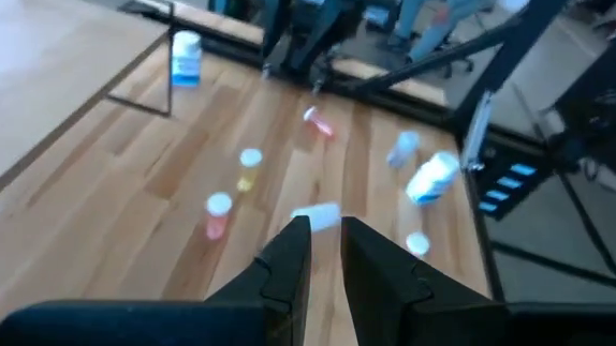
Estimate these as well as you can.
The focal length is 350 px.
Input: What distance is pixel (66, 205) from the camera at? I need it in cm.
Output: 39.3 centimetres.
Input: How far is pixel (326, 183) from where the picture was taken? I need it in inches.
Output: 21.1 inches.
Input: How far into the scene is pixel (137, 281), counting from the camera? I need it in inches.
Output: 14.1 inches.
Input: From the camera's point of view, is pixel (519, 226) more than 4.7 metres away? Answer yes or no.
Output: No.
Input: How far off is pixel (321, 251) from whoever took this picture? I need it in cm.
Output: 44.8 centimetres.
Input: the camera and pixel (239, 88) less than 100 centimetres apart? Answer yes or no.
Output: Yes.
